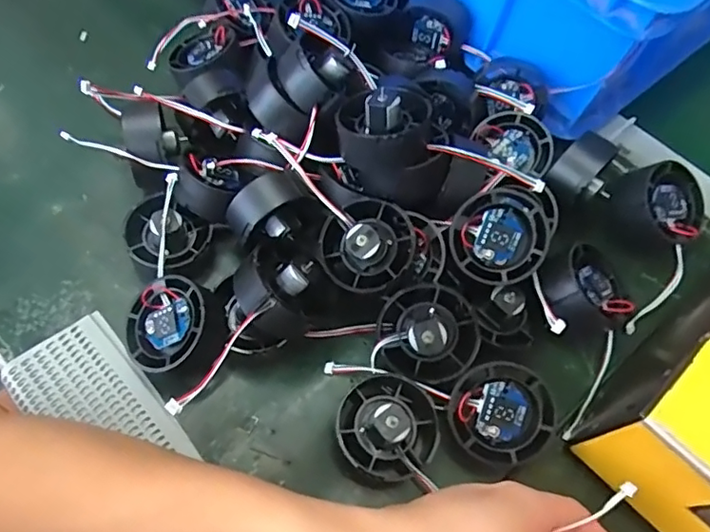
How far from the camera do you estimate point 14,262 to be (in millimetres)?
331

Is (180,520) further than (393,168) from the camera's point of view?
No

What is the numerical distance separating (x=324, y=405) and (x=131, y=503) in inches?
4.82

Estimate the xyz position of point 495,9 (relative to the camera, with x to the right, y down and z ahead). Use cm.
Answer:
(9.7, -18.0, 40.8)

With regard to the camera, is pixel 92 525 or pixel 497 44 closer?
pixel 92 525

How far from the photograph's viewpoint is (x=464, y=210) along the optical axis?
32.4 cm

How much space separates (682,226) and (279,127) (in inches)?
10.28

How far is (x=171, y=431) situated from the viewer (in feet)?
0.955

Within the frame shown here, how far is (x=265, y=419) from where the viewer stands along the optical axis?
11.93 inches

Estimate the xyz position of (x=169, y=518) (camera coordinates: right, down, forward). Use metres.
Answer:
(-0.072, 0.098, 0.210)

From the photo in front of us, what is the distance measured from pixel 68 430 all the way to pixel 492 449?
20.9cm

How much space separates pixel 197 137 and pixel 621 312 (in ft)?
0.924

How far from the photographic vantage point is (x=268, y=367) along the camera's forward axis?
317mm

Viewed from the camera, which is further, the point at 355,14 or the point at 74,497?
the point at 355,14

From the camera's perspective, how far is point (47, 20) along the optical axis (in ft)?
1.399

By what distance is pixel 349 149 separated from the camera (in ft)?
1.081

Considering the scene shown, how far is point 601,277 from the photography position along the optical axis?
1.134 feet

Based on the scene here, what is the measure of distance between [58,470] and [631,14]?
382 mm

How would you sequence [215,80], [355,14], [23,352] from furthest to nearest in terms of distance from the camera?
1. [355,14]
2. [215,80]
3. [23,352]

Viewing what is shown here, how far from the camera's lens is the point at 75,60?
1.375 ft

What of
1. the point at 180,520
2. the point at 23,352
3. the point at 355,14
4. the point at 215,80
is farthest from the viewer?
the point at 355,14

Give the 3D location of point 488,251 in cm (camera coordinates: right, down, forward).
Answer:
(7.4, -0.8, 32.8)

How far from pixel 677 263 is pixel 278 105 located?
0.877 ft
